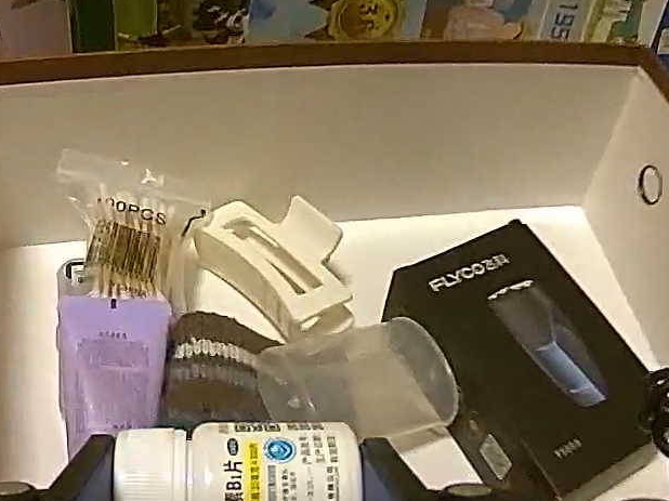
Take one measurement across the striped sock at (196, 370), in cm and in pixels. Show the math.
Physical size ≈ 3.8 cm
Opposite edges: (163, 368), (257, 375)
Apparent size = √((257 - 163)² + (375 - 368)²) = 94 px
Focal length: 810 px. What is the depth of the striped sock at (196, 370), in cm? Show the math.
Distance from the camera = focal length · physical size / apparent size = 810 · 3.8 / 94 = 32.7 cm
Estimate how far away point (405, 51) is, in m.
0.349
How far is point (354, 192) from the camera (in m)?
0.410
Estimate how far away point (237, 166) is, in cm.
38.3
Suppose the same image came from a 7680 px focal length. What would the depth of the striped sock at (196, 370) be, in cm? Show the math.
Distance from the camera = focal length · physical size / apparent size = 7680 · 3.8 / 94 = 310.5 cm
